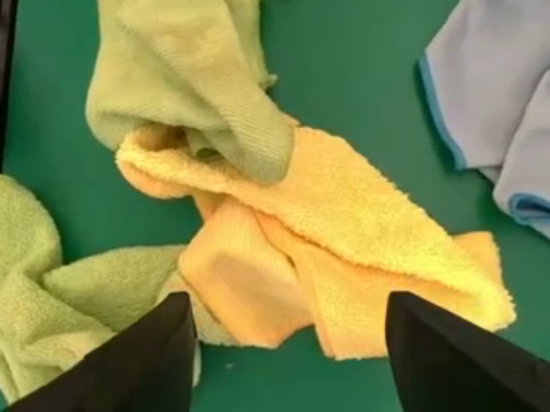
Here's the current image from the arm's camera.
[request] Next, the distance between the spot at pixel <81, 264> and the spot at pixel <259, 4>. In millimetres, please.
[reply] 195 mm
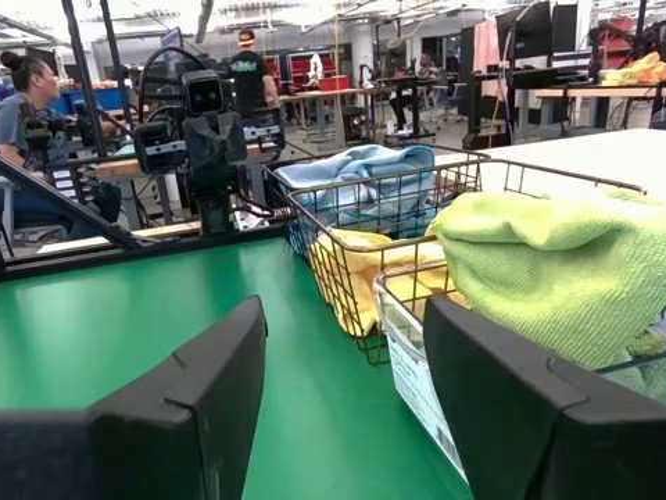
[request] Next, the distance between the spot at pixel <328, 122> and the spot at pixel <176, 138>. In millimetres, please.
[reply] 4396 mm
